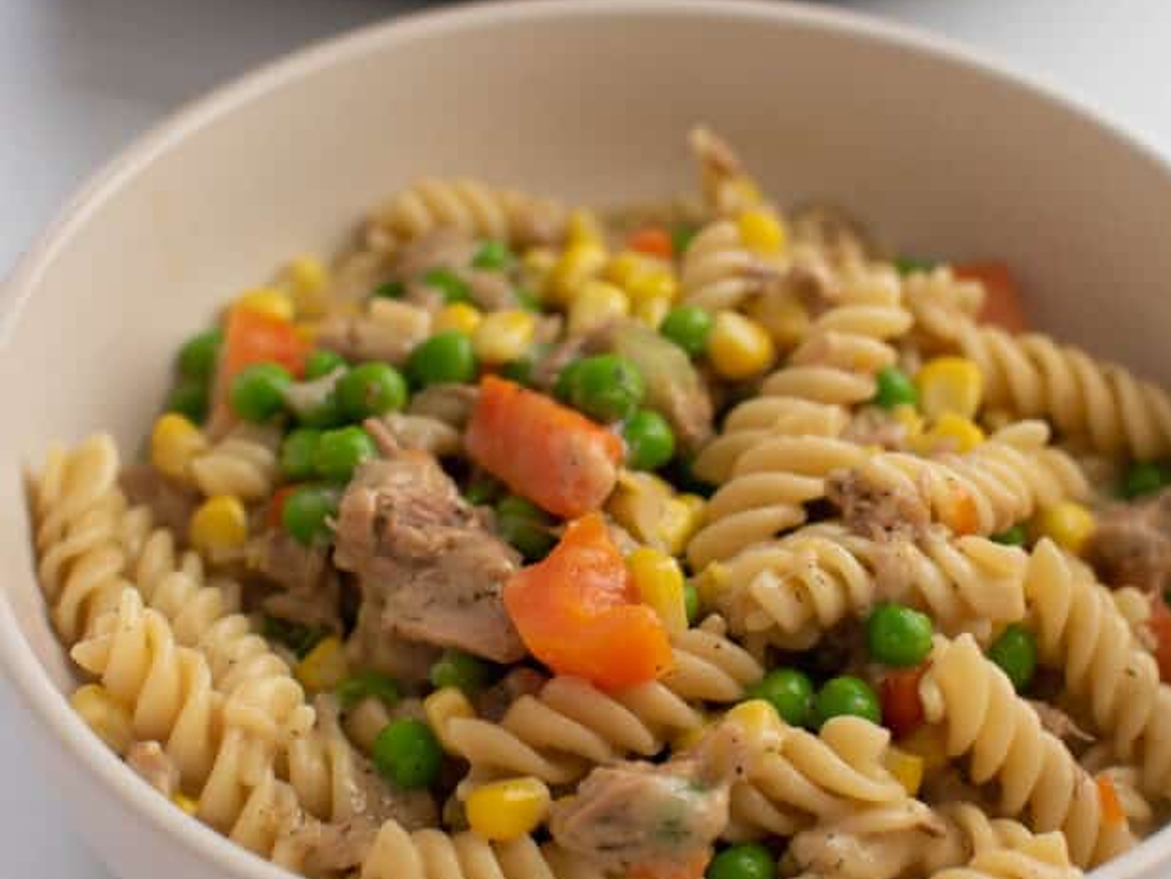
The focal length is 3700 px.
The camera depth at point x=1072, y=313 is 58.7 centimetres.
The picture puts the tuna chunk at x=426, y=559 at a depth of 50.4 centimetres.
Of the diced carrot at x=588, y=611 and point x=248, y=317, the more distant from the viewpoint is point x=248, y=317.
The spiral pasta noodle at x=1118, y=677 lies at roughly 50.6 centimetres from the camera.
From the lens, point x=164, y=37 is about 65.9 centimetres away.
